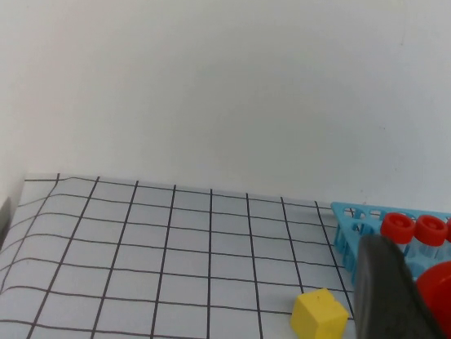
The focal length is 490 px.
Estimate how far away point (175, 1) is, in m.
0.585
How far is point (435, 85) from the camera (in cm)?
64.9
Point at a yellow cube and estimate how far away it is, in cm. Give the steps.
Position in the image: (320, 318)
Endpoints: (292, 313), (347, 313)
Apparent span = 347 - 292 = 55 px
Physical span ~ 5.4 cm
Depth = focal length * physical span / apparent span = 490 * 5.4 / 55 = 48.1 cm
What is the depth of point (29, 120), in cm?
64.3
